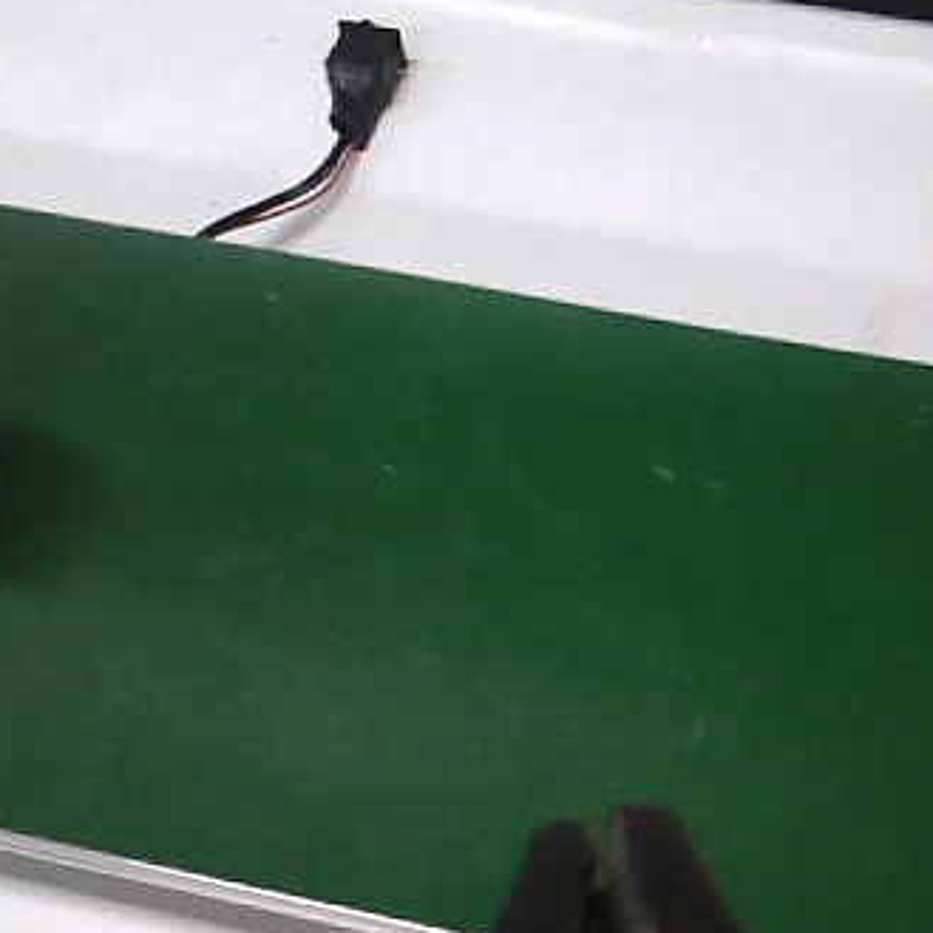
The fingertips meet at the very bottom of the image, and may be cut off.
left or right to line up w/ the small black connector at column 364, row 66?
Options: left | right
left

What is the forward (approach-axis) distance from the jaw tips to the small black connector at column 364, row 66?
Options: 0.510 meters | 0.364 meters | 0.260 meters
0.364 meters

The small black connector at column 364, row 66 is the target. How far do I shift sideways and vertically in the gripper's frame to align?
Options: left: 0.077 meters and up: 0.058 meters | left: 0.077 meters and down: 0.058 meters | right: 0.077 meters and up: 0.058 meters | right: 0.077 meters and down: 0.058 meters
left: 0.077 meters and up: 0.058 meters

